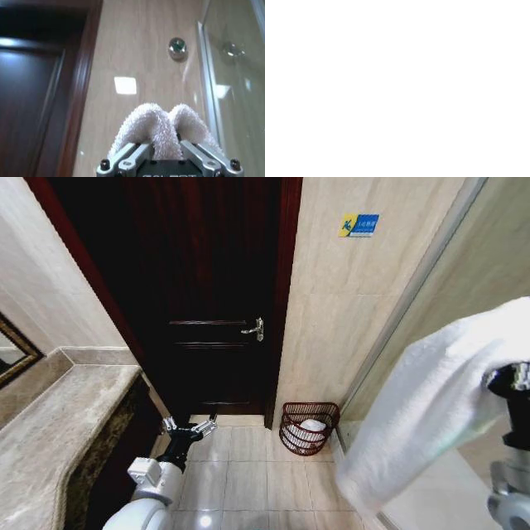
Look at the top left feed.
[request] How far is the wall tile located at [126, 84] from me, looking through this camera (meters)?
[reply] 0.848 m.
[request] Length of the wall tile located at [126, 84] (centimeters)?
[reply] 9.6 cm.
